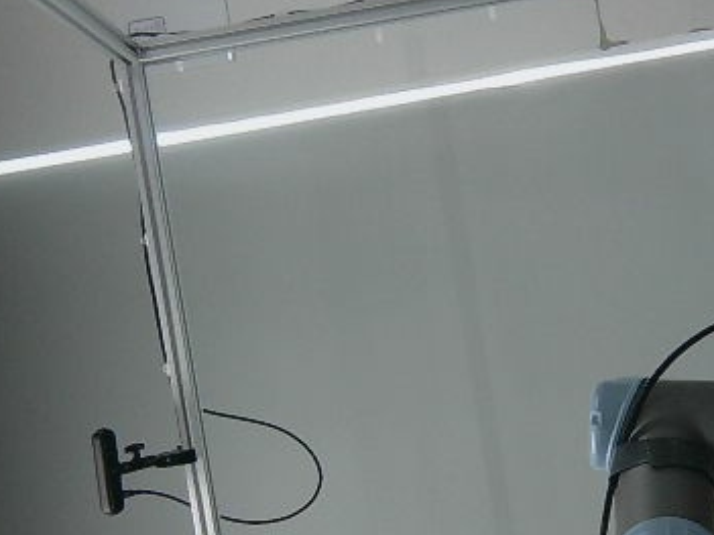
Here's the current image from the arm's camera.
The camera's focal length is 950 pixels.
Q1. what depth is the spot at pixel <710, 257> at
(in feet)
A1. approximately 7.8 ft

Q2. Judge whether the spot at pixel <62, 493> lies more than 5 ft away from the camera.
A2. yes

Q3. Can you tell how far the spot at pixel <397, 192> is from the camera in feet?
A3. approximately 8.2 ft

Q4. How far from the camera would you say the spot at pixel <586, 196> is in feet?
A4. approximately 8.0 ft

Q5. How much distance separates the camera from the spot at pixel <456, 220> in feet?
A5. approximately 8.1 ft

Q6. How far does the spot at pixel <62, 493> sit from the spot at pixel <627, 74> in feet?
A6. approximately 6.0 ft

